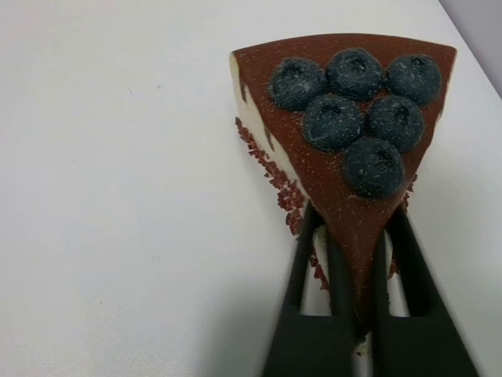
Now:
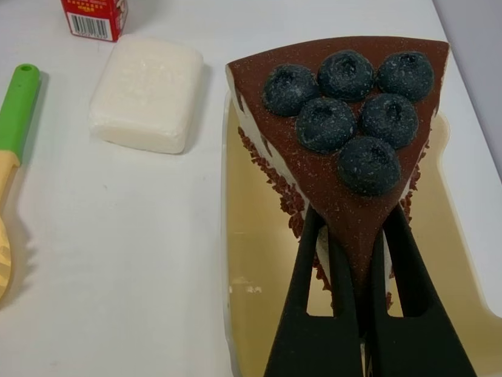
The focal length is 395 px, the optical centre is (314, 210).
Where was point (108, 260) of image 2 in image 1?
out of view
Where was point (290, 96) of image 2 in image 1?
moved
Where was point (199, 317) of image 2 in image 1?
out of view
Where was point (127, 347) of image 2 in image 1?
out of view
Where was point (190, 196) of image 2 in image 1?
out of view
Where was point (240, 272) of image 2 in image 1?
out of view
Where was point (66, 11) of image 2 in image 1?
out of view
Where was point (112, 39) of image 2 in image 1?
out of view
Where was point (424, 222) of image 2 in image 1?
out of view
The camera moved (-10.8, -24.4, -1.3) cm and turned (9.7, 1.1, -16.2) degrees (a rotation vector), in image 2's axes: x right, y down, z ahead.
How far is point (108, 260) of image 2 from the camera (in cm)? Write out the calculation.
Match in image 1: out of view, so can't triangulate
Depth ≈ 22.8 cm
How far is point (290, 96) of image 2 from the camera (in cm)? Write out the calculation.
Match in image 1: it moved, so can't triangulate
Depth ≈ 11.7 cm
